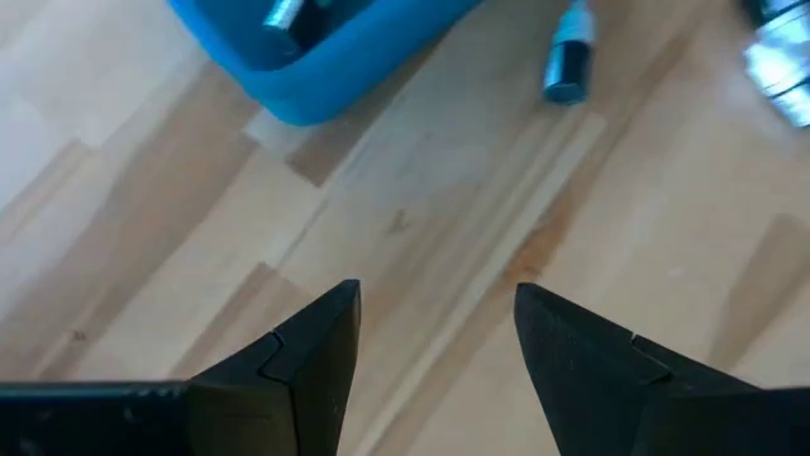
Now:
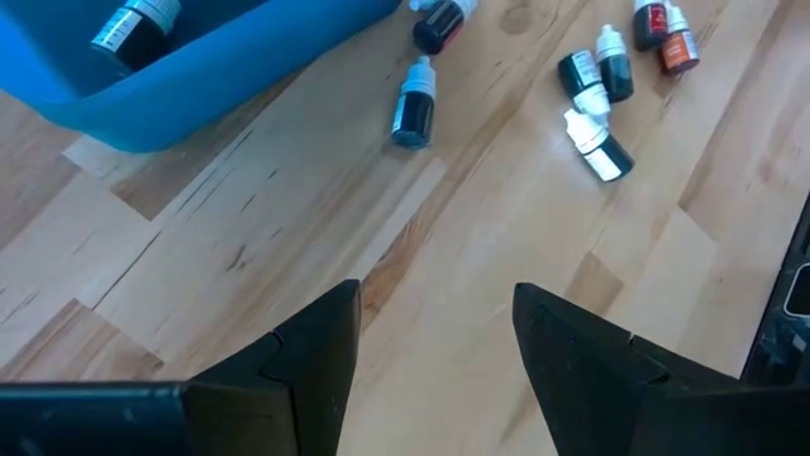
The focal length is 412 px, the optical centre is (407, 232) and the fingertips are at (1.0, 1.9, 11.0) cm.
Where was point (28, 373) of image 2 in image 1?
[230, 327]
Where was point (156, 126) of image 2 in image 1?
[319, 100]
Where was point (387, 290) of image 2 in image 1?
[546, 253]
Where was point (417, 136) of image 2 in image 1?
[576, 89]
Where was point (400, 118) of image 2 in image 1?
[554, 72]
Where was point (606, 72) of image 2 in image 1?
out of view
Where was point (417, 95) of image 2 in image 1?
[574, 44]
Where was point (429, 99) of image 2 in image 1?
[587, 46]
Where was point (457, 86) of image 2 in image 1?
[618, 27]
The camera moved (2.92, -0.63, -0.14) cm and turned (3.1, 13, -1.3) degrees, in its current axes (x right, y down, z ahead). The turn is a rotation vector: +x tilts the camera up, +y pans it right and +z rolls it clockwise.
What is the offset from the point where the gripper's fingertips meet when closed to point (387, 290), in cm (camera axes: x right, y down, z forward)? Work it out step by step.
Match in image 1: (546, 253)
Lens distortion: small
Without the rotation = (546, 253) rotated by (-3.1, -13, 1.3) degrees = (447, 276)
Disparity in x = 447 - 387 = 60 px
Pixels from centre = 447 - 407 = 40 px
Depth = (focal length * move right - pixels from centre * move ahead) / disparity = (412 * 2.92 - 40 * (-0.14)) / 60 = (1203.04 - (-5.6)) / 60 = 1208.64 / 60 = 20.1 cm
Right of the camera = (x - centre x) * depth / focal length = (387 - 407) * 20.1 / 412 = -1.0 cm
Down from the camera = (y - centre y) * depth / focal length = (290 - 232) * 20.1 / 412 = 2.8 cm
Offset = (right, down, depth) - fingertips = (-1.0, 2.8, 20.1) - (1.0, 1.9, 11.0) = (-2.0, 0.9, 9.1) cm
Between the fingers? no
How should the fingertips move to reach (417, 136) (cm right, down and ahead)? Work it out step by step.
Match in image 1: (576, 89)
Lens distortion: small
Without the rotation = (576, 89) rotated by (-3.1, -13, 1.3) degrees = (475, 124)
Disparity in x = 475 - 417 = 58 px
Pixels from centre = 475 - 407 = 68 px
Depth = (focal length * move right - pixels from centre * move ahead) / disparity = (412 * 2.92 - 68 * (-0.14)) / 58 = (1203.04 - (-9.52)) / 58 = 1212.56 / 58 = 20.9 cm
Right of the camera = (x - centre x) * depth / focal length = (417 - 407) * 20.9 / 412 = 0.5 cm
Down from the camera = (y - centre y) * depth / focal length = (136 - 232) * 20.9 / 412 = -4.9 cm
Offset = (right, down, depth) - fingertips = (0.5, -4.9, 20.9) - (1.0, 1.9, 11.0) = (-0.5, -6.8, 9.9) cm
Between the fingers? no
